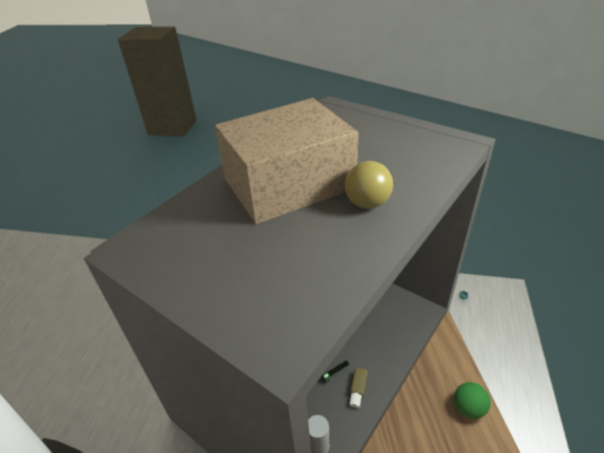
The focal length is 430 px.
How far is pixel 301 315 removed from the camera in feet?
1.021

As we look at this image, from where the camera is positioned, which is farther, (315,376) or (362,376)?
(362,376)

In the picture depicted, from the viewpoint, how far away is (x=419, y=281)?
657 mm

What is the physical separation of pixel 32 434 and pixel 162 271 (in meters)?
0.140

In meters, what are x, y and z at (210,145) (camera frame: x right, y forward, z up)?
(-0.578, 2.737, 0.517)

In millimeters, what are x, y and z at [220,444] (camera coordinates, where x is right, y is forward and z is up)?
(-85, 452, -228)

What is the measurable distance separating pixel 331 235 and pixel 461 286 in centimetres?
41.8

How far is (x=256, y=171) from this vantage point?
35.7 centimetres

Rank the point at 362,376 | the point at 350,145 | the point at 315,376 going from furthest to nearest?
the point at 362,376 > the point at 350,145 > the point at 315,376

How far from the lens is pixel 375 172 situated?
0.373m

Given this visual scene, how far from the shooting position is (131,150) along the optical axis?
273.8 cm

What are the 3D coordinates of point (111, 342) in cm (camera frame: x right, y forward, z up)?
(-29.1, 65.8, -17.8)

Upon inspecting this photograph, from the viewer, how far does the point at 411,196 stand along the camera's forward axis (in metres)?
0.411

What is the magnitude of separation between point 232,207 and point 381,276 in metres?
0.160

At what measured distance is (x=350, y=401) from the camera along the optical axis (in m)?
0.551

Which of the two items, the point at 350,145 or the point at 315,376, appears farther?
the point at 350,145

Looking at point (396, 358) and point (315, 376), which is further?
point (396, 358)

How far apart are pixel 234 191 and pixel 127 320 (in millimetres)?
157

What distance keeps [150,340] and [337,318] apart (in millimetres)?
182

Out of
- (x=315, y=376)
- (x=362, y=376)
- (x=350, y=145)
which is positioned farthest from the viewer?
(x=362, y=376)

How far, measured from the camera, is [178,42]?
2649 millimetres

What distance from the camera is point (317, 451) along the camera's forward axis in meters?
0.492

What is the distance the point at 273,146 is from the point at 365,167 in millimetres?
82
